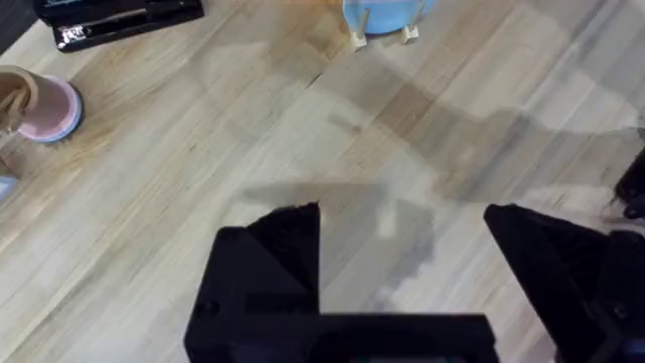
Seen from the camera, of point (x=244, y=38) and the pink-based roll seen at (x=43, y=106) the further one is point (x=244, y=38).
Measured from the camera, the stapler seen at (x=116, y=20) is 45.4 cm away.
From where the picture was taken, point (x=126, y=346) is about 42.7 cm away.
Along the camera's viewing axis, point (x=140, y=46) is 46.8 cm out.
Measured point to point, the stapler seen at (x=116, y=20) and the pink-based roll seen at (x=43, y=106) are 13.7 cm apart.
